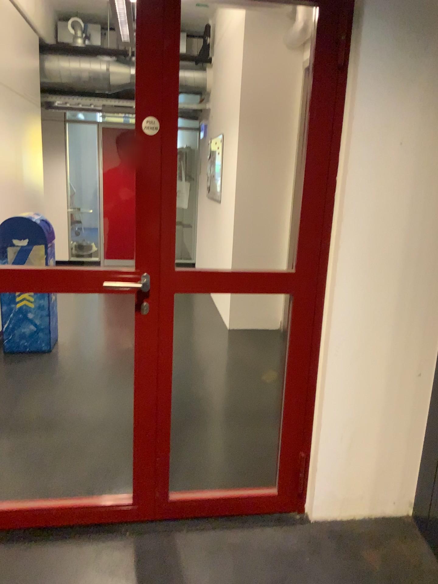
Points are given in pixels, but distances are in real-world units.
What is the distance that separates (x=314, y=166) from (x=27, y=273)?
114 cm

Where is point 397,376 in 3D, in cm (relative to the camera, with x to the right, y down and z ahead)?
(74, 36, 204)

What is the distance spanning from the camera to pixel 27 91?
481 cm

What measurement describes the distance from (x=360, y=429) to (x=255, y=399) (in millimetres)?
1275

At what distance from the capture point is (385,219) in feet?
6.12

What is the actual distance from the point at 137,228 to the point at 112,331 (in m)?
2.85

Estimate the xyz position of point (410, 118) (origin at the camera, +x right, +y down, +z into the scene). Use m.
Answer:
(0.70, -0.63, 1.79)

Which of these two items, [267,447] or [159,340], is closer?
[159,340]

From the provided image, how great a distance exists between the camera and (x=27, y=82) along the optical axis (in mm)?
4801

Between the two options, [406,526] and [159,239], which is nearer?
[159,239]

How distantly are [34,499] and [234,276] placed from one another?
1264 millimetres

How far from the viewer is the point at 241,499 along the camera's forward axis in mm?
2127

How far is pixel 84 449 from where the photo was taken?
102 inches

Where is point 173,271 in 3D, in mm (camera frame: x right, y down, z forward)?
(-179, -72, 1867)

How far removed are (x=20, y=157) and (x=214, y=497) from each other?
12.4 ft

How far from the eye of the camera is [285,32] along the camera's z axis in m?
4.24

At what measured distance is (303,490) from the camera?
2.15m

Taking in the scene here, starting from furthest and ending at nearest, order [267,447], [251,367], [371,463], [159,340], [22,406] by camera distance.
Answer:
[251,367] → [22,406] → [267,447] → [371,463] → [159,340]

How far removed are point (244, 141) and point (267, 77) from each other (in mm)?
575

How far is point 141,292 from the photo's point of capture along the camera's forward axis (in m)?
1.85

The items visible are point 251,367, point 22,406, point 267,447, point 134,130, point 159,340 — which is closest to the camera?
point 134,130

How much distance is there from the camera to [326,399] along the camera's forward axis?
2010 mm

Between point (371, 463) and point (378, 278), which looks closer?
point (378, 278)
